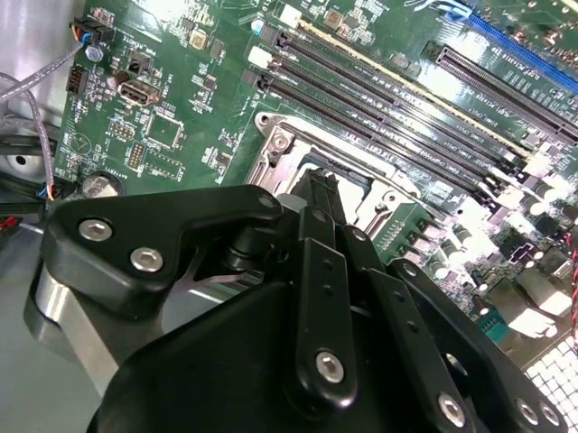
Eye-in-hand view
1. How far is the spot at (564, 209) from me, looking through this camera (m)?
0.207 m
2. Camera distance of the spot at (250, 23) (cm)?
16.5 cm
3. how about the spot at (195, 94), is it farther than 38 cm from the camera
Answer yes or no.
no
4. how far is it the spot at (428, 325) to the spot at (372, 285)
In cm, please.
2.5 cm
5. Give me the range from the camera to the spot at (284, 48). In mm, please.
164 mm
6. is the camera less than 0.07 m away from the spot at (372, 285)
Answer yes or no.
no
